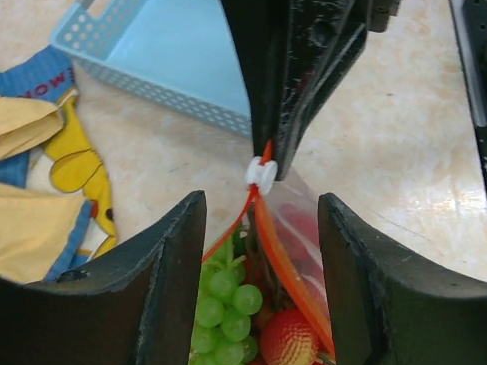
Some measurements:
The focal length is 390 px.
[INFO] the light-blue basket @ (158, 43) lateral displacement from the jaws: 14.3 cm to the left
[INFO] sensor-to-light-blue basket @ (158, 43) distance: 52.9 cm
